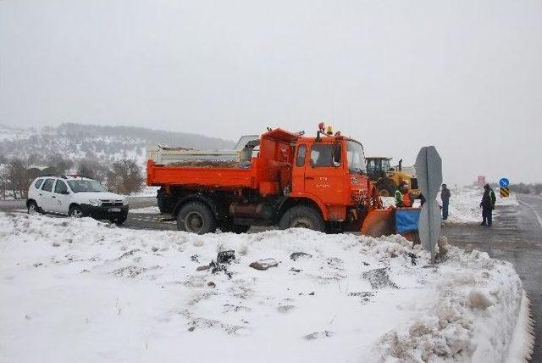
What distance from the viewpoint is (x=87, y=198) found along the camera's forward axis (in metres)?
13.9

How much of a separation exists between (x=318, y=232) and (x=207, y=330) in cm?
399

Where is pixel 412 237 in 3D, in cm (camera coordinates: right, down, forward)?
(305, 121, 886)

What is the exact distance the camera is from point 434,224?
6043 mm

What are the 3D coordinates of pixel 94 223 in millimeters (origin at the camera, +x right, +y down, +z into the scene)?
(-4340, 1030, 10133)

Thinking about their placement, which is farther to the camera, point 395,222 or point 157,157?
point 157,157

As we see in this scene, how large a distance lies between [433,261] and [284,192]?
15.3ft

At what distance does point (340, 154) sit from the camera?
31.2 feet

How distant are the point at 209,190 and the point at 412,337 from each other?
8032mm

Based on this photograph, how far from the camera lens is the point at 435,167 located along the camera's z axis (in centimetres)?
598

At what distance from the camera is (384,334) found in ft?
10.9

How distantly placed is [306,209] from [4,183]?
35.8 meters

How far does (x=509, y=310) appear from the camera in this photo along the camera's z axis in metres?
4.43

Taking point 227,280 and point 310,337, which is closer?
point 310,337

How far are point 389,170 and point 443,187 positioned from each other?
9217 millimetres

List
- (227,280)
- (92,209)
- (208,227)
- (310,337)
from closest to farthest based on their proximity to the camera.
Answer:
(310,337) → (227,280) → (208,227) → (92,209)

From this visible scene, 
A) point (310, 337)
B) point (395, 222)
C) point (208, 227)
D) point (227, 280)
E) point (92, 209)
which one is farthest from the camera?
point (92, 209)

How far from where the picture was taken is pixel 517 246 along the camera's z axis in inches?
442

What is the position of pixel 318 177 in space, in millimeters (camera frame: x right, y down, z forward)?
(1096, -89, 9617)

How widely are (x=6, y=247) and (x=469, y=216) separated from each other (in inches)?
771

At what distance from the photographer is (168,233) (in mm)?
8141

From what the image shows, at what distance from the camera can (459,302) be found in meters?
3.82

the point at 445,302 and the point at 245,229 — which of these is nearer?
the point at 445,302
